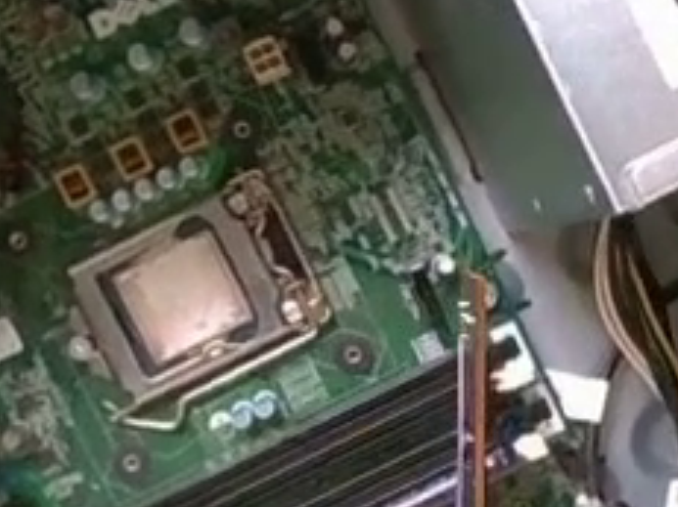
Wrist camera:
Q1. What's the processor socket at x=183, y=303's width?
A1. Somewhere near 7cm.

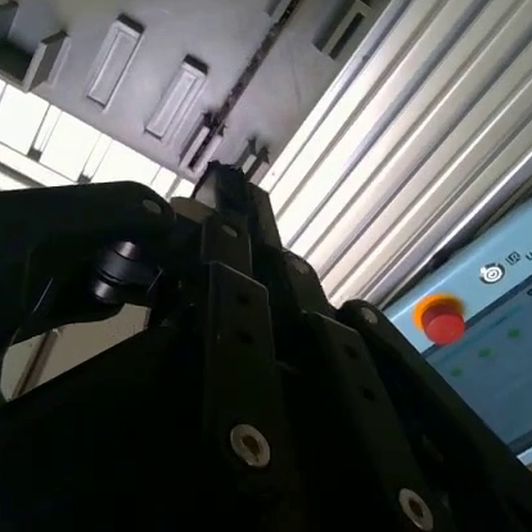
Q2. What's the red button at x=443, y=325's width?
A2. Somewhere near 3cm.

